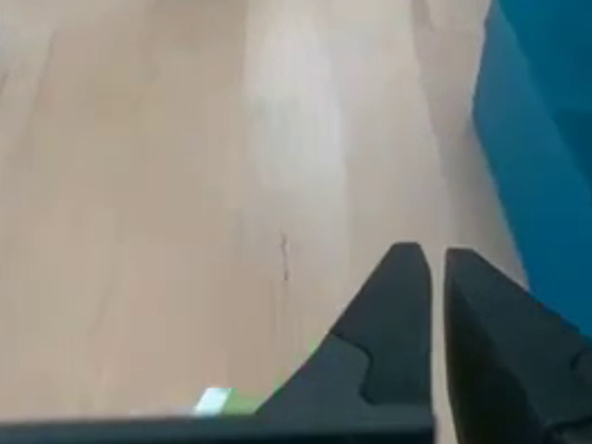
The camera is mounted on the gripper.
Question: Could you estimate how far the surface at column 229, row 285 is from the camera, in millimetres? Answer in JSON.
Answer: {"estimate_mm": 280}

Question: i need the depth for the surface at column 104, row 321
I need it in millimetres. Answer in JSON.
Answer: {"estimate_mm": 265}

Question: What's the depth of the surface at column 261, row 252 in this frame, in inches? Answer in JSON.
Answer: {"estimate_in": 11.5}

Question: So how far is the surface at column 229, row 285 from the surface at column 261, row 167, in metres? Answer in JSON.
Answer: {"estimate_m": 0.066}

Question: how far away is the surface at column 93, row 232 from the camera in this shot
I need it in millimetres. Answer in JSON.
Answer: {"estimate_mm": 291}

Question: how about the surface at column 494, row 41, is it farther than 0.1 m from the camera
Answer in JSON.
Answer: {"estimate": true}

